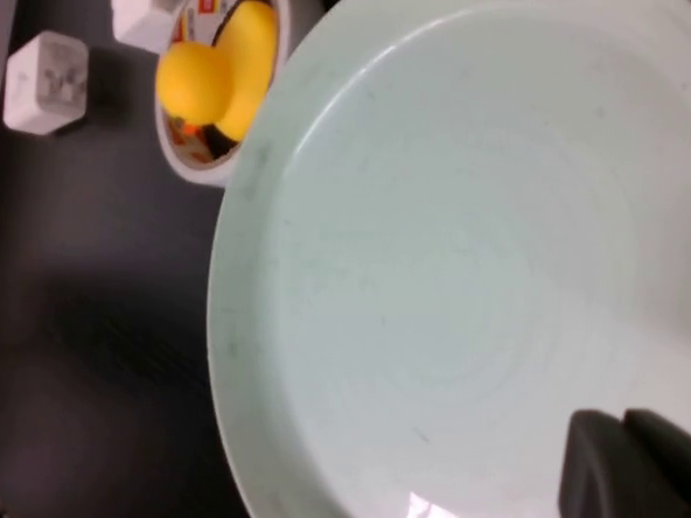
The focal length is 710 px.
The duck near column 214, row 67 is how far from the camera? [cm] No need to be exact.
27
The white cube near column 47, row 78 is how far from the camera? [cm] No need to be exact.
40
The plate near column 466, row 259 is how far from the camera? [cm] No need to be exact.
22
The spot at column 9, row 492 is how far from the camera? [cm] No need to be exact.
45
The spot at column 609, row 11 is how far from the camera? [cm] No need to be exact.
19
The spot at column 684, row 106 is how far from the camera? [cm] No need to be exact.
17
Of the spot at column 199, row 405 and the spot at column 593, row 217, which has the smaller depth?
spot at column 593, row 217
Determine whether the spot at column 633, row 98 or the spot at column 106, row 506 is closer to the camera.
spot at column 633, row 98
